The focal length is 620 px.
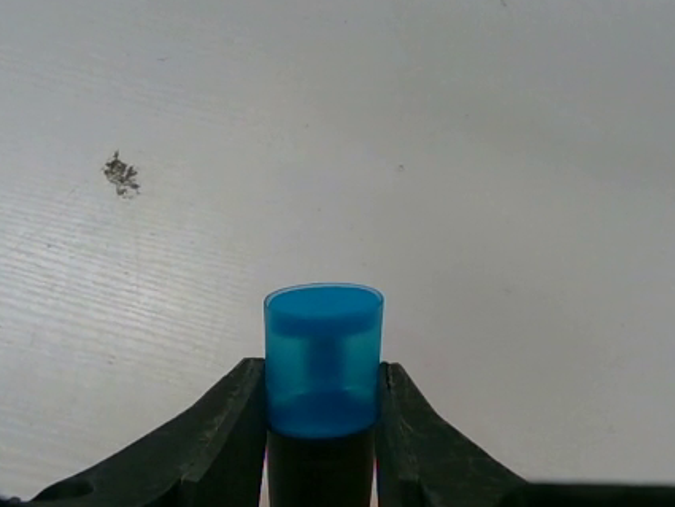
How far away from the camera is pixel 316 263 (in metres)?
0.306

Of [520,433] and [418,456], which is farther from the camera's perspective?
[520,433]

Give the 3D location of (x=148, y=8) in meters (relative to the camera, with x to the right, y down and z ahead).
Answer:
(-0.098, -0.127, 0.332)

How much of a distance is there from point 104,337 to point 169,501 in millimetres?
228

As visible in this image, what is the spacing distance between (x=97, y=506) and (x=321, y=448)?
79mm

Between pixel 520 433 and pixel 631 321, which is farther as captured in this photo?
pixel 631 321

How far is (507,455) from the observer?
29.4 cm

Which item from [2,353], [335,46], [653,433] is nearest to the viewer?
[2,353]

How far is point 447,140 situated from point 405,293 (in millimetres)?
90

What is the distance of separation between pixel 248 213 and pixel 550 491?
0.283 metres

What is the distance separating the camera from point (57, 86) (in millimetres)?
310

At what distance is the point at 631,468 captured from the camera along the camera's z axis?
0.304 metres

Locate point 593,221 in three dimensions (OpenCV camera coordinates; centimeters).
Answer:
(14.2, -1.7, 34.4)

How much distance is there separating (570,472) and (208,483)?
267 mm

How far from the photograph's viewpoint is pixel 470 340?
309 millimetres

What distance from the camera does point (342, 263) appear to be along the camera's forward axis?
309 mm

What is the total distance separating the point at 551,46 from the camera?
0.376 metres

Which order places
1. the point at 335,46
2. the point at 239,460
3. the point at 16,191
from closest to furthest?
the point at 239,460 < the point at 16,191 < the point at 335,46

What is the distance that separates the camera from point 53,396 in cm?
26.5

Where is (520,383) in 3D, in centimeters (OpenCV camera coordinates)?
(9.2, 6.5, 30.7)

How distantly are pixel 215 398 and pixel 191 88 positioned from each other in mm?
241

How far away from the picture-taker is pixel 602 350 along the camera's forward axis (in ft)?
1.053

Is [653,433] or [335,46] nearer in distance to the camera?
[653,433]
